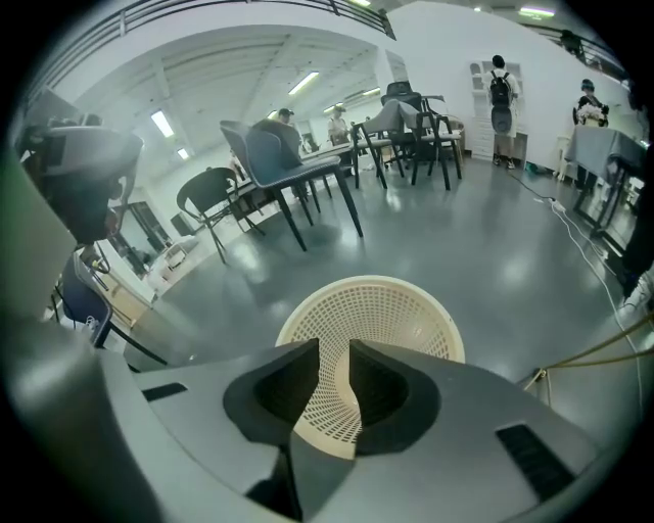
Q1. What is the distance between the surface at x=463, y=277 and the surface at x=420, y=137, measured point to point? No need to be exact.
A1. I get 124 centimetres.

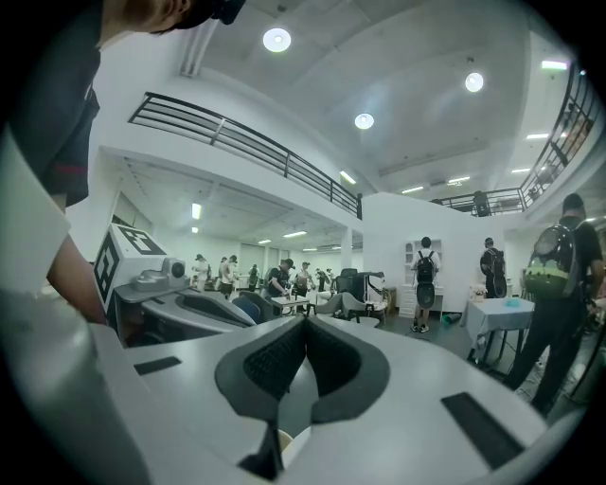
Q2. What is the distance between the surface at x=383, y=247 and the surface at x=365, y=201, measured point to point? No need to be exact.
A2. I get 192 centimetres.

